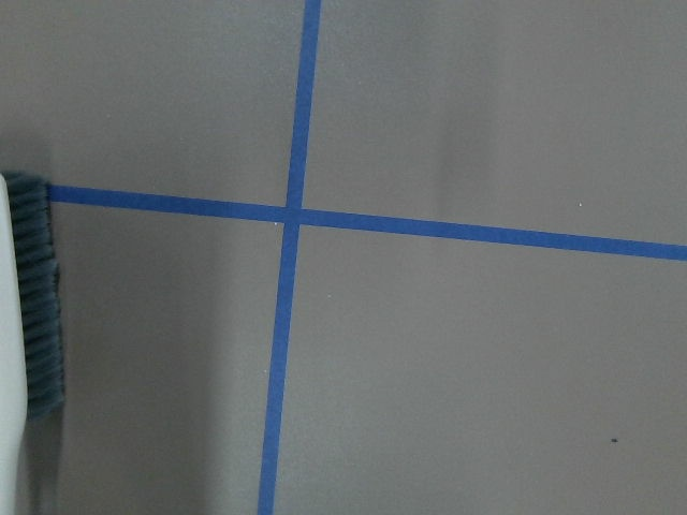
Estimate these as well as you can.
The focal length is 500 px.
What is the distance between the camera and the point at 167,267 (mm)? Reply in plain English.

In camera coordinates, the point at 167,267 has a depth of 309 millimetres.

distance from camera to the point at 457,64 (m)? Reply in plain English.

The z-distance from the camera to the point at 457,64 is 0.319 metres.

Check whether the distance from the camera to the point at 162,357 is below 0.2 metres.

nope

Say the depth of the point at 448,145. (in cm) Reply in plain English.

From the viewpoint of this photo, the point at 448,145 is 32.0 centimetres away.

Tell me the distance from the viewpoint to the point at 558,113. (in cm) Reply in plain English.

The point at 558,113 is at a depth of 32.6 centimetres.

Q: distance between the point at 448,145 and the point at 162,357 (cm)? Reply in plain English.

The point at 448,145 and the point at 162,357 sit about 22.6 centimetres from each other.

